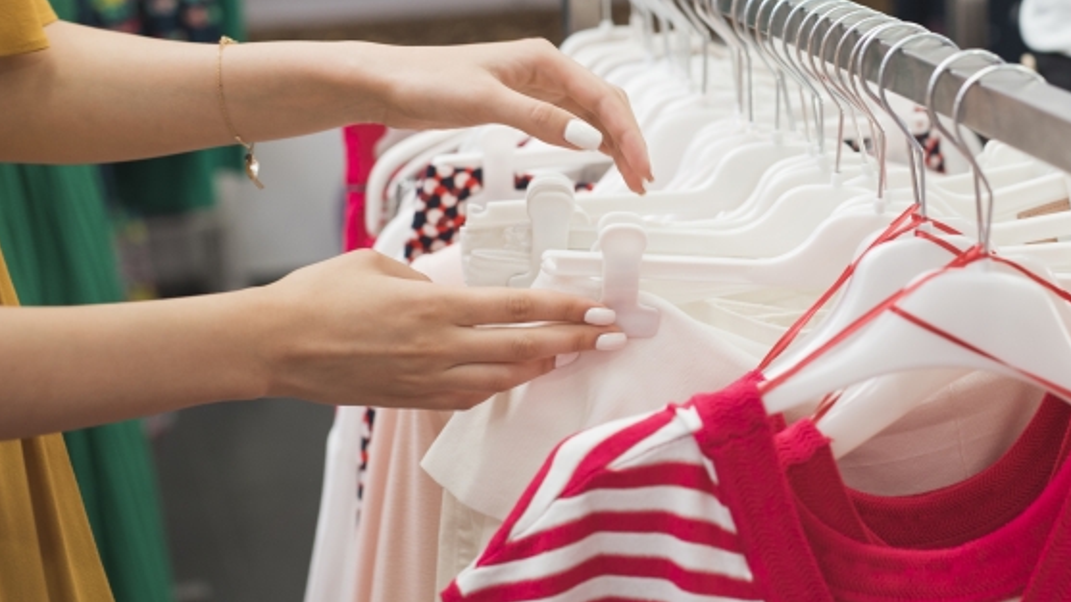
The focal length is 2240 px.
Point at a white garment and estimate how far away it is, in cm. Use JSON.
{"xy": [575, 406], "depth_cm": 114.7}
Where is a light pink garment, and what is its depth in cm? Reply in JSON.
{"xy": [395, 564], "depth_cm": 126.1}
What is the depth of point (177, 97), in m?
1.33
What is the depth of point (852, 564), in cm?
105.3
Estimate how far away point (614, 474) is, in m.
1.03
